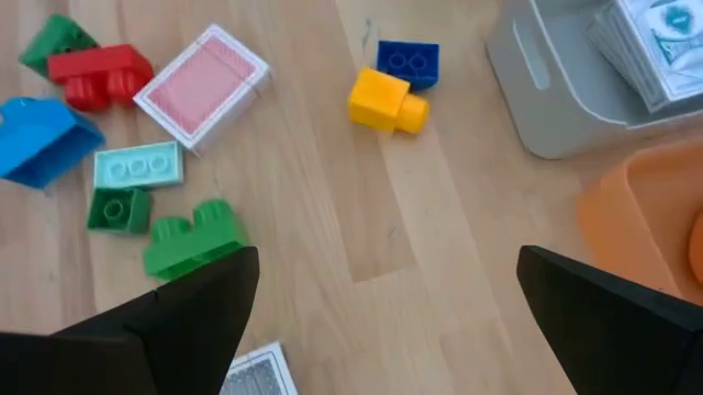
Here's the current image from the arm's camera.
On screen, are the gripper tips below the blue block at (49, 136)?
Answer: Yes.
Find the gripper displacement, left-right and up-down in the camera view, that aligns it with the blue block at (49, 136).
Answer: The offset is 9.0 inches left and 0.4 inches up.
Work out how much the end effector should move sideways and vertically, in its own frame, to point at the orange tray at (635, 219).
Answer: The sideways and vertical offset from the gripper's axis to the orange tray at (635, 219) is 5.9 inches right and 1.0 inches down.
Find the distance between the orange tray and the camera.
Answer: Close to 7.9 inches.
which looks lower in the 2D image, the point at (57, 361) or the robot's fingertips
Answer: In the 2D image, the point at (57, 361) appears lower than the robot's fingertips.
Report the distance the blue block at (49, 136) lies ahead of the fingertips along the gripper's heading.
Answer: Around 6.2 inches to go.
